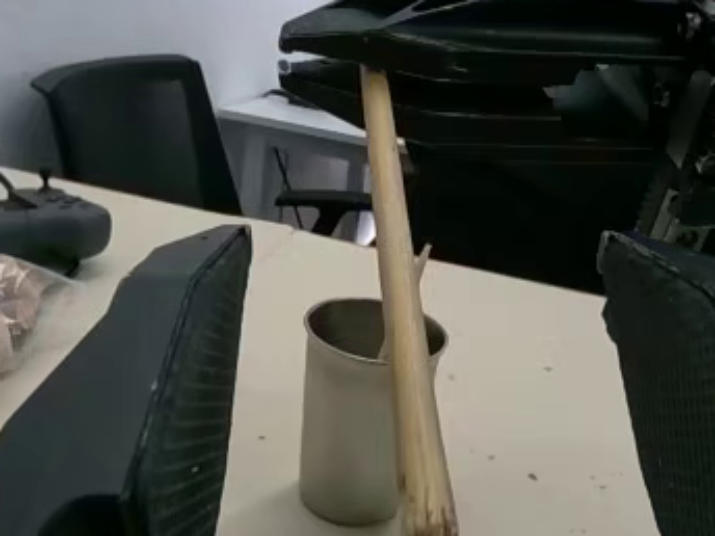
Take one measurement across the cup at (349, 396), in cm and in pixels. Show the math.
Physical size ≈ 10.4 cm
Endpoints: (349, 300), (349, 524)
Size in pixels = 524 − 300 = 224 px
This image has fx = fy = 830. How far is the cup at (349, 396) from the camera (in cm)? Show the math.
Distance = focal length × physical size / size in pixels = 830 × 10.4 / 224 = 38.5 cm
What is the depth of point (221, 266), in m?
0.09
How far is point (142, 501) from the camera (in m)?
0.06
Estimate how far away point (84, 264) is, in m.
0.62
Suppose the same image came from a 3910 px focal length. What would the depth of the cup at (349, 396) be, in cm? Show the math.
Distance = focal length × physical size / size in pixels = 3910 × 10.4 / 224 = 181.5 cm
